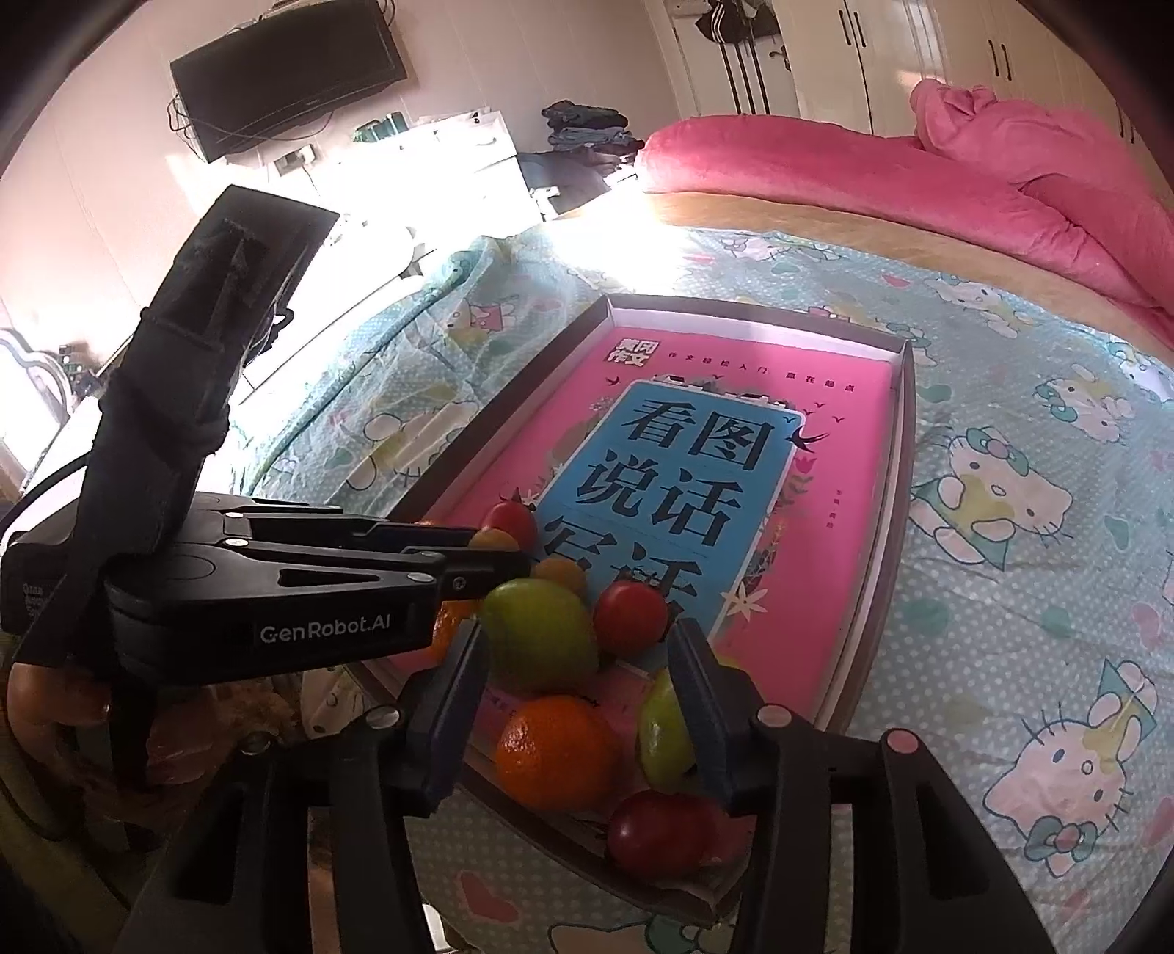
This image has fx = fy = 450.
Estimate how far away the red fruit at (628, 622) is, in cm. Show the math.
Physical size ≈ 2.9 cm
Edge pixels: (617, 656), (642, 582)
Apparent size = √((642 − 617)² + (656 − 582)²) = 78 px
Distance from the camera = focal length × physical size / apparent size = 450 × 2.9 / 78 = 16.7 cm
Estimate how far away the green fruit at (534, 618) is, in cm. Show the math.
Physical size ≈ 4.0 cm
Edge pixels: (527, 578), (549, 692)
Apparent size = √((549 − 527)² + (692 − 578)²) = 116 px
Distance from the camera = focal length × physical size / apparent size = 450 × 4.0 / 116 = 15.5 cm
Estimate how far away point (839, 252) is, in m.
0.35
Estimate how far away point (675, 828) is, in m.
0.11
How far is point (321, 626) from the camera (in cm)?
8.0
